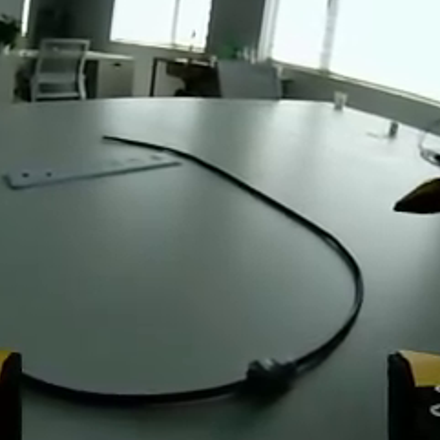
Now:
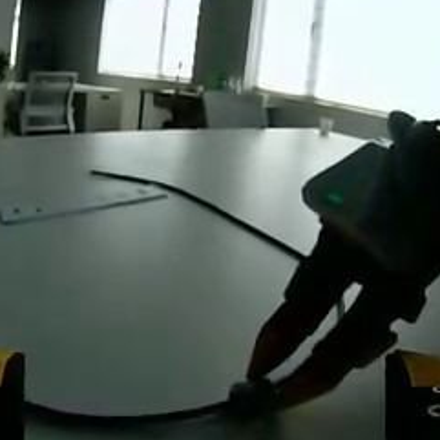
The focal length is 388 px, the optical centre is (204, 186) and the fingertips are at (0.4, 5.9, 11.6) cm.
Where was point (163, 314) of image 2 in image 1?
[173, 286]
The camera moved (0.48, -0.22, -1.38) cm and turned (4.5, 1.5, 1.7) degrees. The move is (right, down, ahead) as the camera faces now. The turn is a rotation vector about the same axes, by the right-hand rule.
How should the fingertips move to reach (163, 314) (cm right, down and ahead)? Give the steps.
Same point in image 1: (173, 286)
Lens distortion: small
Without the rotation = (173, 286) rotated by (-4.5, -1.5, -1.7) degrees = (165, 321)
Parallax in y = 321 - 314 = 7 px, too small to triangulate
Estimated depth ≈ 34.6 cm
Right of the camera ≈ -3.8 cm
Down from the camera ≈ 12.0 cm
Offset = (right, down, depth) - fingertips = (-3.8, 12.0, 34.6) - (0.4, 5.9, 11.6) = (-4.2, 6.1, 23.0) cm
Between the fingers? no
